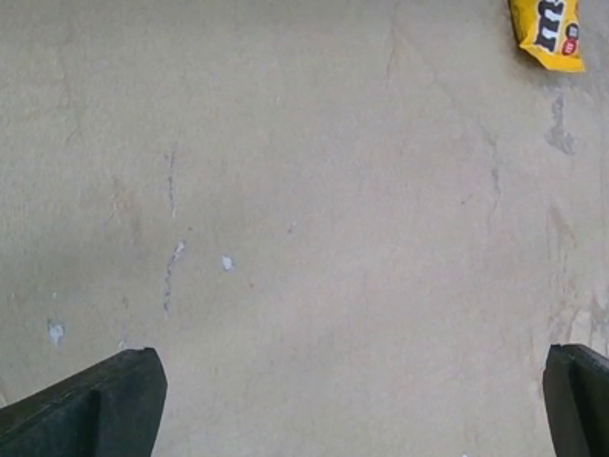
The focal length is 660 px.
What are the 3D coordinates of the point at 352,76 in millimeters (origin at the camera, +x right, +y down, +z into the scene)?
(25, -77, 337)

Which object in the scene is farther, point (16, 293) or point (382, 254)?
point (382, 254)

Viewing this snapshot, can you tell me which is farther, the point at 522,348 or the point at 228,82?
the point at 522,348

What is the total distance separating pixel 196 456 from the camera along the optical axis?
255 millimetres

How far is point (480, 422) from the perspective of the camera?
34.4 cm

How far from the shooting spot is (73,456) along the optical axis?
0.112m

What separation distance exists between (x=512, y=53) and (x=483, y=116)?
0.061 metres

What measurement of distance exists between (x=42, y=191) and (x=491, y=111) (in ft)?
0.863

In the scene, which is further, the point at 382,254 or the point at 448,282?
the point at 448,282

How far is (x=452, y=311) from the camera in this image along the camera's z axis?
34.7 cm

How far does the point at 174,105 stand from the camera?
0.279m

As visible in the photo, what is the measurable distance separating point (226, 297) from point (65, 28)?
0.387 feet

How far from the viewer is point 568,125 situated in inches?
17.48

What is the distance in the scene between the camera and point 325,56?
1.079 feet

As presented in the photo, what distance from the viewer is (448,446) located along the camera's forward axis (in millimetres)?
328

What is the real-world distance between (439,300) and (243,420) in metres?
0.127

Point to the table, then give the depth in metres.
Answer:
[113, 105], 0.264 metres

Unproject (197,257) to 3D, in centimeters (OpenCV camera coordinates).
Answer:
(-4.2, 1.2, 27.1)
